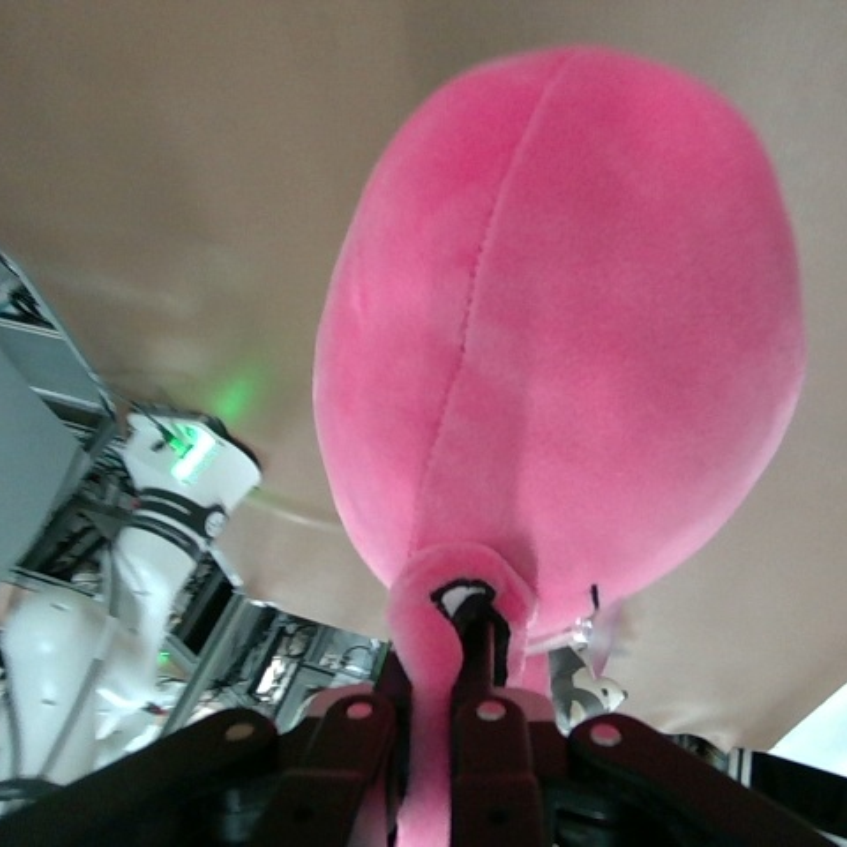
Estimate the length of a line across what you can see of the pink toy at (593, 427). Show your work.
Real span: about 12.6 cm
Endpoints: (330, 481), (799, 386)
Span in the image = sqrt((799 - 330)^2 + (481 - 386)^2) = 479 px
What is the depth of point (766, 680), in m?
1.134
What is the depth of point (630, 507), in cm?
16.6
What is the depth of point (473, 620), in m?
0.145
